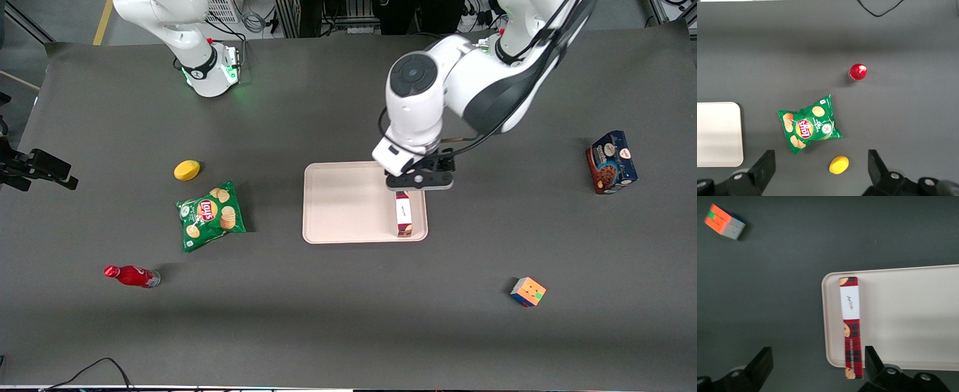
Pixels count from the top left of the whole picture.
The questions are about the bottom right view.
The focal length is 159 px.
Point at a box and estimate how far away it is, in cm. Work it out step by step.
Pixel: (852, 326)
Edge pixels: (848, 277), (854, 378)
Span in pixels = √((854 - 848)² + (378 - 277)²) = 101 px
Real span ≈ 22.5 cm
Depth = focal length × real span / span in pixels = 159 × 22.5 / 101 = 35.4 cm
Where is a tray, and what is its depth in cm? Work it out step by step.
Pixel: (909, 318)
Edge pixels: (889, 269), (895, 364)
Span in pixels = √((895 - 889)² + (364 - 269)²) = 95 px
Real span ≈ 24.9 cm
Depth = focal length × real span / span in pixels = 159 × 24.9 / 95 = 41.7 cm
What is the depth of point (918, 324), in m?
0.395
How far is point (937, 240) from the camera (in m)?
0.368
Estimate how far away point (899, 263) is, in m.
0.387
